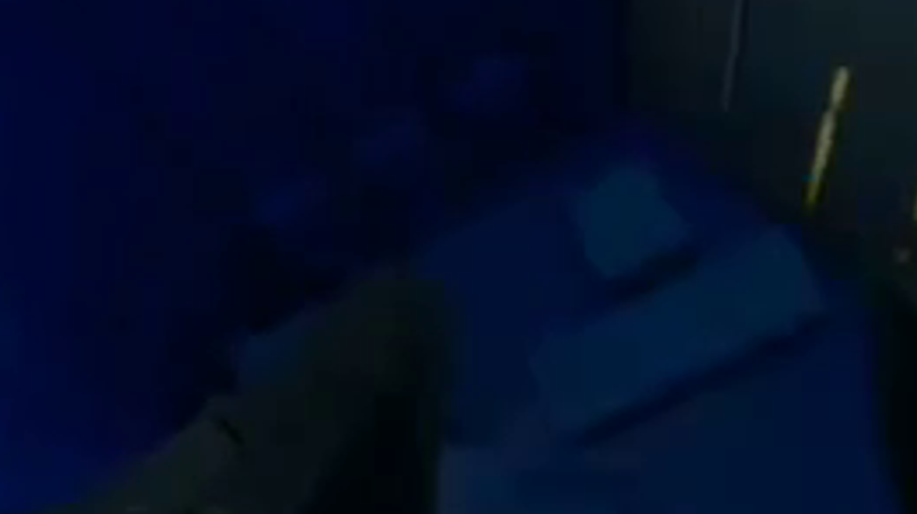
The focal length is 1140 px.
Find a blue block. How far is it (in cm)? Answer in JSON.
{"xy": [743, 302], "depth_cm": 33.8}
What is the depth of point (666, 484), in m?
0.318
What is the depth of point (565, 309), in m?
0.342
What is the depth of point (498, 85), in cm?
32.7
